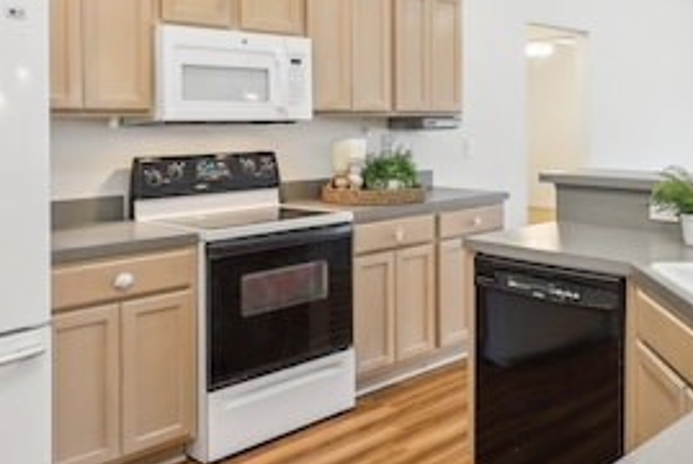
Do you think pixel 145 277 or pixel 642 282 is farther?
pixel 145 277

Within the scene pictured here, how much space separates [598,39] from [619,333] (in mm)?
4072

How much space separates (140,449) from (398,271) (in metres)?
1.39

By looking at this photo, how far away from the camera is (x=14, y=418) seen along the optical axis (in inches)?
101

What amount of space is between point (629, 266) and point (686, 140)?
5210 mm

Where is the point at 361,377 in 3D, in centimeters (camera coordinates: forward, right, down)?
(383, 10, 67)

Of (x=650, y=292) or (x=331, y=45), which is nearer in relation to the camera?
(x=650, y=292)

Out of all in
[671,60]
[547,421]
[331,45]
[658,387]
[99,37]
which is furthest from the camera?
[671,60]

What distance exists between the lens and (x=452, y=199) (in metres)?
4.05

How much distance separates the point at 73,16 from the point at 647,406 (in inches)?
94.6

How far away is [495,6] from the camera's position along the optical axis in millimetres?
4887

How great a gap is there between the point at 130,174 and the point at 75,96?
0.54 meters

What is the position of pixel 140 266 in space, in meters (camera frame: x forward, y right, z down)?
(2.97, -0.73, 0.11)

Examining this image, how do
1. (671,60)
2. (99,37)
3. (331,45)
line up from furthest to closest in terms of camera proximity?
(671,60)
(331,45)
(99,37)

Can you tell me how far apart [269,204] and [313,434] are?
3.57ft

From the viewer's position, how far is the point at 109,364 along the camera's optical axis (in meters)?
2.94

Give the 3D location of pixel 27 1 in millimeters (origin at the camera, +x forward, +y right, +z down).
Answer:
(2445, -972, -723)

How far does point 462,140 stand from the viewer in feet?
15.8

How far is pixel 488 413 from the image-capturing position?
2790mm

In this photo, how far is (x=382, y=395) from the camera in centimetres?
386

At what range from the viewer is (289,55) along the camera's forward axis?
141 inches

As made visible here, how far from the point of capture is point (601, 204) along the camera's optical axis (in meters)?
3.03

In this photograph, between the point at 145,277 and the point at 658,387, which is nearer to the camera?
the point at 658,387
